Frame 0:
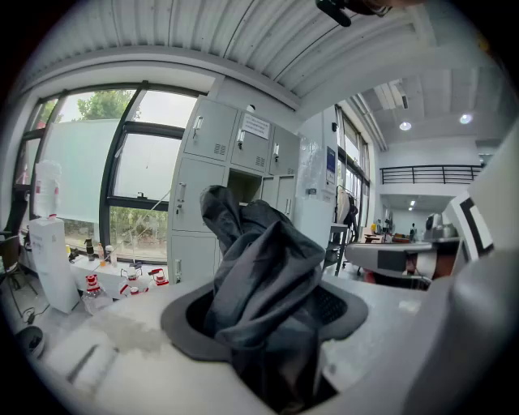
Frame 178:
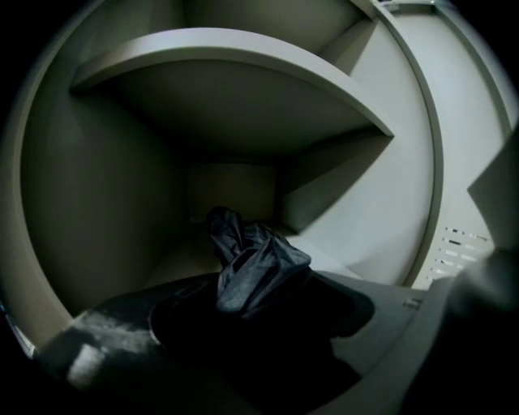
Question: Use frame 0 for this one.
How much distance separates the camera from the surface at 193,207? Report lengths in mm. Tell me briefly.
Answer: 647 millimetres from the camera.

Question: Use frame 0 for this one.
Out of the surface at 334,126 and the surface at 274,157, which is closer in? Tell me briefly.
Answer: The surface at 274,157 is closer to the camera.

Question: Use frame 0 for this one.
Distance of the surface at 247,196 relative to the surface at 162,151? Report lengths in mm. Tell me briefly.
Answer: I'd say 1138 millimetres.

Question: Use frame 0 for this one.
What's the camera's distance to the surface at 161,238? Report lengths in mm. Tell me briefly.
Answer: Approximately 1242 millimetres.

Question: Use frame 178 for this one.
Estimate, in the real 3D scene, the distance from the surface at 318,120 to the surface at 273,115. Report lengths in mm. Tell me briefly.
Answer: I get 59 millimetres.

